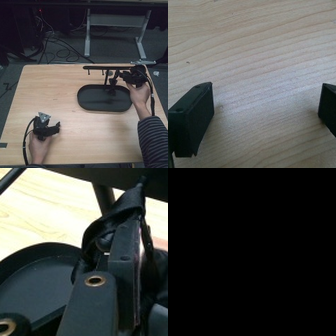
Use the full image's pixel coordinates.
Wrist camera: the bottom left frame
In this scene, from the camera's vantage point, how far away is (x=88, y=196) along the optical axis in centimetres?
39.3

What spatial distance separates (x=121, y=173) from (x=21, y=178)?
37.0cm

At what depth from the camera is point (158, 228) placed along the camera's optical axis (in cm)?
32.2

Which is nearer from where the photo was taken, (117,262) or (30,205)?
(117,262)

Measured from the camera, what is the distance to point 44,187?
1.412 feet

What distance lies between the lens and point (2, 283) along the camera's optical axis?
33.5cm

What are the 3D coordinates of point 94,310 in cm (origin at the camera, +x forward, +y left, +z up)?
(6.1, -0.3, -1.4)

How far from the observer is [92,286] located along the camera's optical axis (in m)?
0.070

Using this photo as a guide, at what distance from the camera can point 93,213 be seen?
1.208ft

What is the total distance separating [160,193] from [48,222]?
287 mm

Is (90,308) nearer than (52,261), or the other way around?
(90,308)

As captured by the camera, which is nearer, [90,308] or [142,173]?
[90,308]

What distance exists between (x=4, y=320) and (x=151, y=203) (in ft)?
1.042

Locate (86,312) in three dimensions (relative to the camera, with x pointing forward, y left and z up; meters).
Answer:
(0.061, -0.001, -0.014)

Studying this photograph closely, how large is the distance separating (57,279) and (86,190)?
0.158m

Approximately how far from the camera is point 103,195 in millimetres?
155

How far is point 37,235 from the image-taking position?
37.2 centimetres
